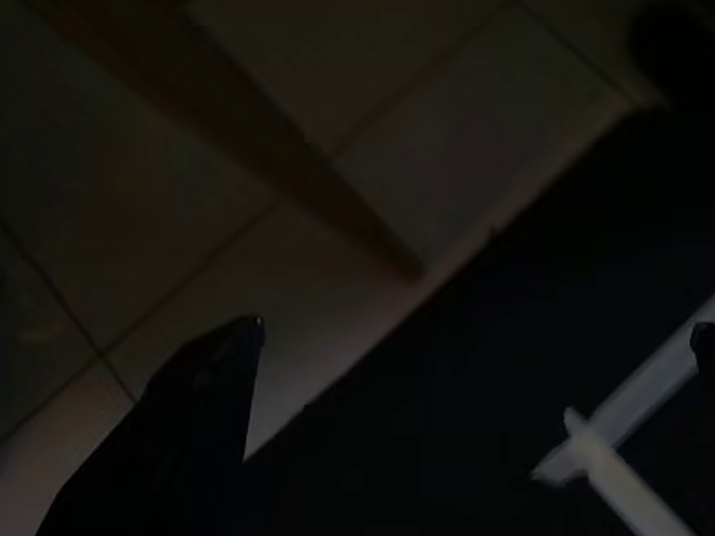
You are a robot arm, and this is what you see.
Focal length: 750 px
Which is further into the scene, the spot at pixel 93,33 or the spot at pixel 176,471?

The spot at pixel 93,33

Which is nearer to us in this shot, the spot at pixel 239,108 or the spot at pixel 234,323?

The spot at pixel 234,323

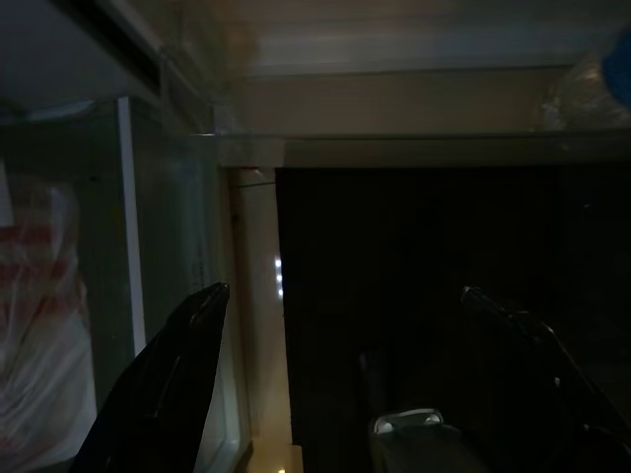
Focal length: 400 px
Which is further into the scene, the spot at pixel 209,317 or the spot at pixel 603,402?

The spot at pixel 209,317

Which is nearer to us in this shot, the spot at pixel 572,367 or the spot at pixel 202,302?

The spot at pixel 572,367

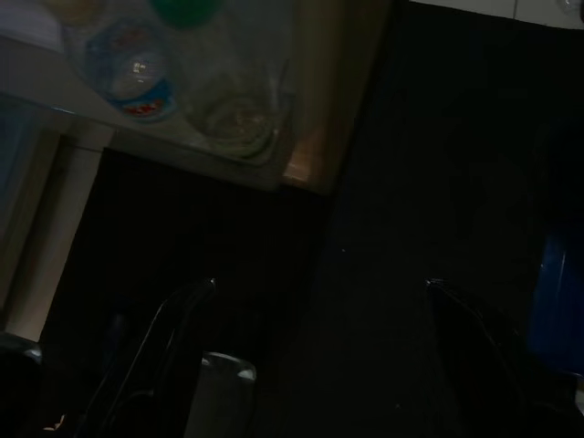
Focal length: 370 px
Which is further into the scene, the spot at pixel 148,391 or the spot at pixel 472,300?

The spot at pixel 472,300

